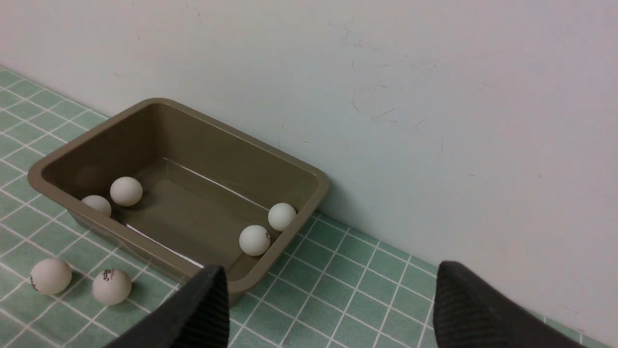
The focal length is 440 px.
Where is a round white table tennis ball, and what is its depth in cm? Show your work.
Position in the image: (50, 274)
Endpoints: (46, 258), (55, 293)
Size in the image = sqrt((55 - 46)**2 + (293 - 258)**2) = 36 px
Physical size ~ 3.9 cm
Distance = focal length * physical size / size in the image = 440 * 3.9 / 36 = 47.7 cm
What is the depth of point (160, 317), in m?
0.088
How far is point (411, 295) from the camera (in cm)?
57.8
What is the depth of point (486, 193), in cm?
52.1
